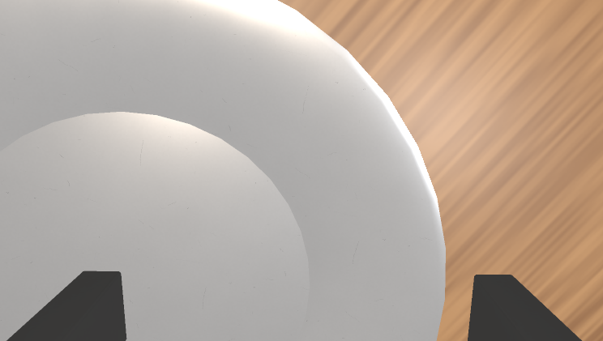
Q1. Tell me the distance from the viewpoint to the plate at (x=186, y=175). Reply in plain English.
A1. Looking through the camera, the plate at (x=186, y=175) is about 170 mm away.

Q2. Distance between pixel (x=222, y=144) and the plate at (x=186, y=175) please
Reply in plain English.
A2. The direct distance between pixel (x=222, y=144) and the plate at (x=186, y=175) works out to 17 mm.

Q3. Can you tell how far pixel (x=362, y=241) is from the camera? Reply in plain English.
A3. Seen from the camera, pixel (x=362, y=241) lies at a depth of 175 mm.

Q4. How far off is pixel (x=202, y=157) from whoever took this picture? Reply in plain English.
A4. Pixel (x=202, y=157) appears at a camera distance of 169 mm.

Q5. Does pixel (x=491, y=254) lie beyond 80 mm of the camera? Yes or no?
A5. Yes.

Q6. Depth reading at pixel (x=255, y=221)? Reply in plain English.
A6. In camera coordinates, pixel (x=255, y=221) has a depth of 177 mm.

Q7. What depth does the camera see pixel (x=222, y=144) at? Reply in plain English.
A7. From where the picture was taken, pixel (x=222, y=144) is about 169 mm away.

